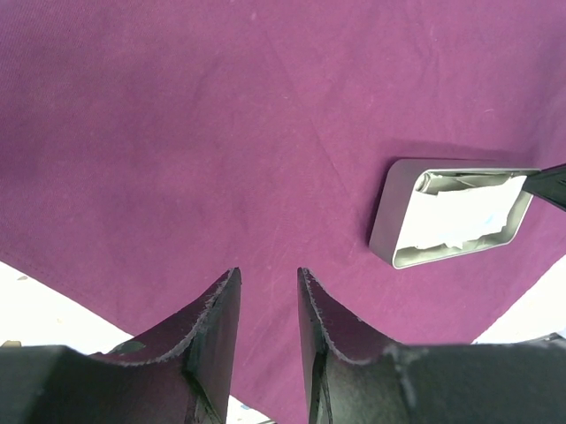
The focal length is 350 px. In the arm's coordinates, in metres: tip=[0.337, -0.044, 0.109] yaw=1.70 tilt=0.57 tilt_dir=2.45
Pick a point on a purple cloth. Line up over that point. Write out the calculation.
Purple cloth: at (189, 140)
Going straight down, the gripper lands at: (211, 192)
Error right in the picture ~ -0.010 m
Error up in the picture ~ 0.035 m
Picture right, in the arm's axes = (cos(yaw), sin(yaw)) = (cos(1.70), sin(1.70)) = (-0.129, 0.992)
Picture up, in the arm's axes = (-sin(yaw), cos(yaw)) = (-0.992, -0.129)
Move = error right * picture right + error up * picture up = -0.010 * (-0.129, 0.992) + 0.035 * (-0.992, -0.129) = (-0.033, -0.014) m
Target = tip + move = (0.337, -0.044) + (-0.033, -0.014) = (0.304, -0.058) m
Length of the move = sqrt((-0.033)**2 + (-0.014)**2) = 0.036 m
Lined up already (within 0.02 m)? 0.036 >= 0.02, so no
